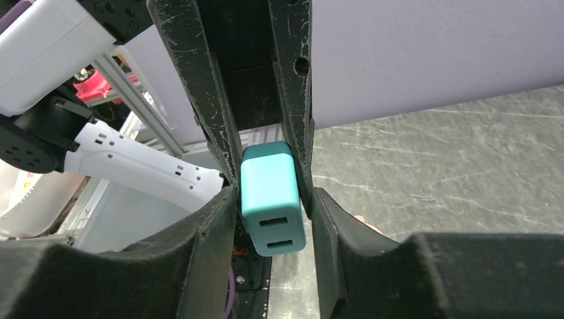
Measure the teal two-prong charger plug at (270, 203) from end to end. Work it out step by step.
Real size ≈ 5.6 cm
Edges: (261, 144), (278, 254)
Size in pixels = √((278 − 261)² + (254 − 144)²) = 111 px
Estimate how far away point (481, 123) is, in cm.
56.2
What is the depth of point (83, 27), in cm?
22.6
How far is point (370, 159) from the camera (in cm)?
58.5
